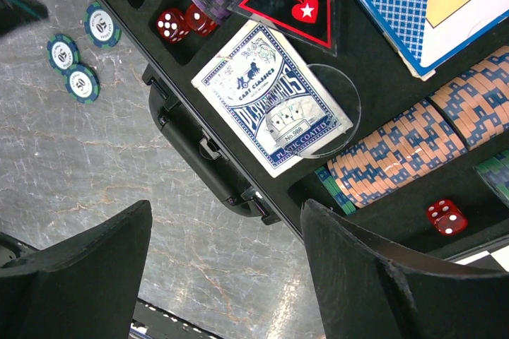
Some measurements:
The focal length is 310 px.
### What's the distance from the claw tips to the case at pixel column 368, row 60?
The distance separating the case at pixel column 368, row 60 from the fingertips is 12.0 cm.

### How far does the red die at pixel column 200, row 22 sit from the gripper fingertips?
The red die at pixel column 200, row 22 lies roughly 13.3 cm from the fingertips.

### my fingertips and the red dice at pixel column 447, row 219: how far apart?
The red dice at pixel column 447, row 219 sits 15.8 cm from the gripper's fingertips.

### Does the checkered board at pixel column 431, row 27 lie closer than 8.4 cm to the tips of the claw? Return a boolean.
false

